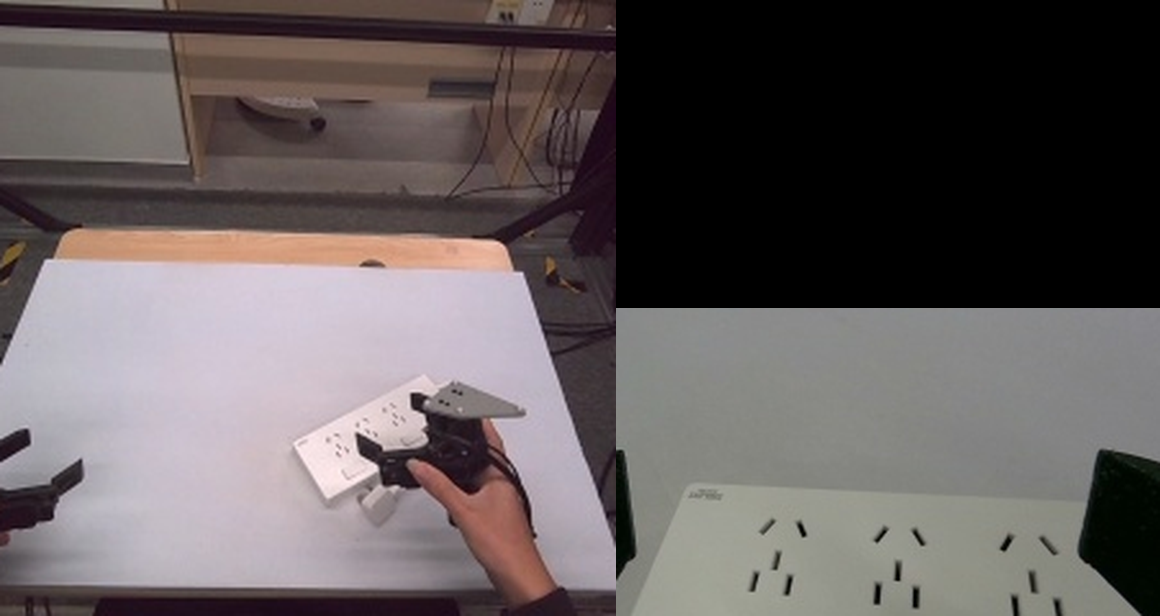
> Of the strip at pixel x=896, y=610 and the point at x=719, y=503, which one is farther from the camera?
The point at x=719, y=503
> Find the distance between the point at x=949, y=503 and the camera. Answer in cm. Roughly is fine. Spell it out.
Nineteen centimetres
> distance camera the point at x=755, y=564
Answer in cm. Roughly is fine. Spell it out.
Seventeen centimetres
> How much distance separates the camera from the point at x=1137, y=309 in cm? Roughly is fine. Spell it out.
Thirty-one centimetres
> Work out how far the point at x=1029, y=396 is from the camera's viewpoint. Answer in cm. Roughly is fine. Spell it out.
Twenty-six centimetres
